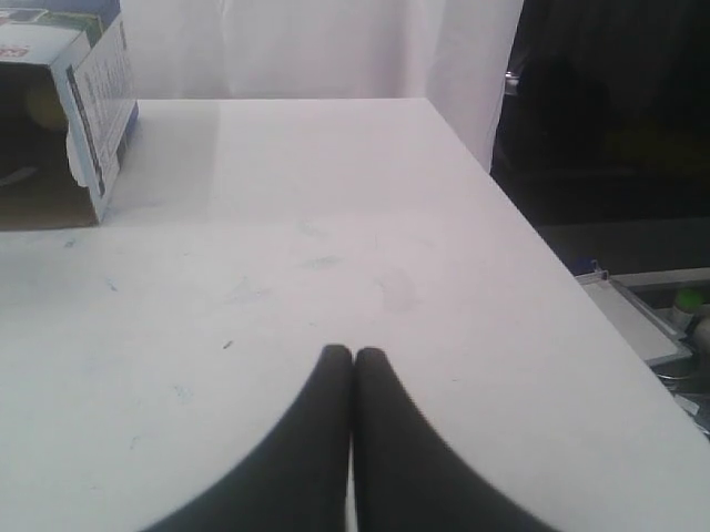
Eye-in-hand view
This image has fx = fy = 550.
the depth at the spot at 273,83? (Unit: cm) 77.7 cm
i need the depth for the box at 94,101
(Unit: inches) 18.4 in
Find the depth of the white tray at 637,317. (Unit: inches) 55.6 in
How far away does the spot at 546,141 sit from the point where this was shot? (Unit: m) 2.423 m
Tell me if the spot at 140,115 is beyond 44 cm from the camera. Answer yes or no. yes
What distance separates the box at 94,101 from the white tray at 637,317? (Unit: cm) 137.2 cm
